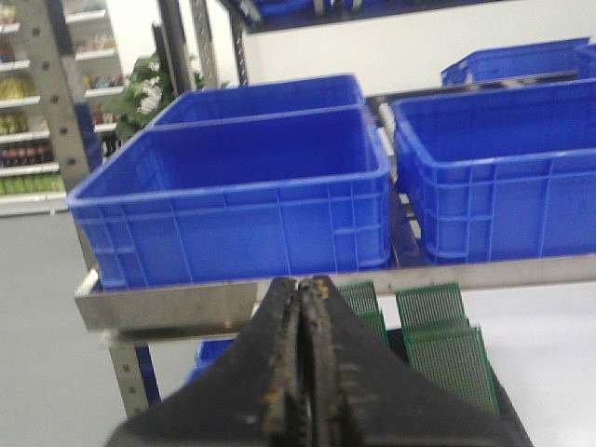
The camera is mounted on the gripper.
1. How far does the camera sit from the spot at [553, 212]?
The z-distance from the camera to the spot at [553, 212] is 57.9 cm.
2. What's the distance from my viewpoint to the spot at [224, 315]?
From the look of it, the spot at [224, 315] is 65.5 cm from the camera.
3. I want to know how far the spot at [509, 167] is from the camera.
Seen from the camera, the spot at [509, 167] lies at a depth of 55.0 cm.
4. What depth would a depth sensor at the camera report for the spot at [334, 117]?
The range from the camera to the spot at [334, 117] is 83.4 cm.
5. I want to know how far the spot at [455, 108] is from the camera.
The scene depth at the spot at [455, 108] is 82.2 cm.
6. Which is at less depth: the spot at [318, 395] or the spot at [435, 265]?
The nearer to the camera, of the spot at [318, 395] and the spot at [435, 265], is the spot at [318, 395].
